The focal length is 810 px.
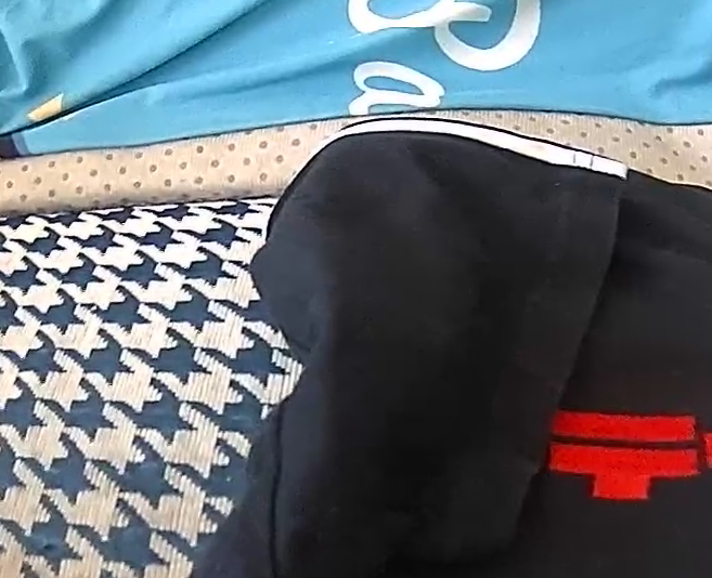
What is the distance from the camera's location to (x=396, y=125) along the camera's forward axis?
0.309m

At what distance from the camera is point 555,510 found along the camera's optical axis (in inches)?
7.45

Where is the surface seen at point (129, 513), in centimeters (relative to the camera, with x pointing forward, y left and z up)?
(20.6, 6.2, -5.8)

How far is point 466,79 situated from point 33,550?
9.48 inches

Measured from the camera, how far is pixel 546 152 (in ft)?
0.891

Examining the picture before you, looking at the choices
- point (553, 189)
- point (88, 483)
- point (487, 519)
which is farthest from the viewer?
point (553, 189)

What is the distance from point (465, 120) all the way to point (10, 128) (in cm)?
19.9

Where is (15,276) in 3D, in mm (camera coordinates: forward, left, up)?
(292, 130, 10)

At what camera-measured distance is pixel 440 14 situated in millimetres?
312

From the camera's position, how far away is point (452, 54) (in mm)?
325

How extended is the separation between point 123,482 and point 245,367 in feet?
0.170

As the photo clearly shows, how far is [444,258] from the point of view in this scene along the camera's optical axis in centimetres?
21.1

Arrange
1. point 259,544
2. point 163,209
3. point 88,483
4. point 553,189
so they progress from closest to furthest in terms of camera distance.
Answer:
point 259,544 → point 88,483 → point 553,189 → point 163,209

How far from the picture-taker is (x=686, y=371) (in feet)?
0.708

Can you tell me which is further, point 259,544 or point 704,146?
point 704,146

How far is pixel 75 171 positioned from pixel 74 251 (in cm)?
4.4

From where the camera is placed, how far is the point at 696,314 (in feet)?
0.743

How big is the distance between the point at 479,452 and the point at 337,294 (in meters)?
0.052

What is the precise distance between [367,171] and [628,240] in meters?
0.086

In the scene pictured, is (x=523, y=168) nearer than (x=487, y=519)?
No

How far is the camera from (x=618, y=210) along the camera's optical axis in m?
0.242

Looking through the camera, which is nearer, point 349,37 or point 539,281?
point 539,281

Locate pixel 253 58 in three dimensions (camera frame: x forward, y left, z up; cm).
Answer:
(33.3, 4.4, 9.9)
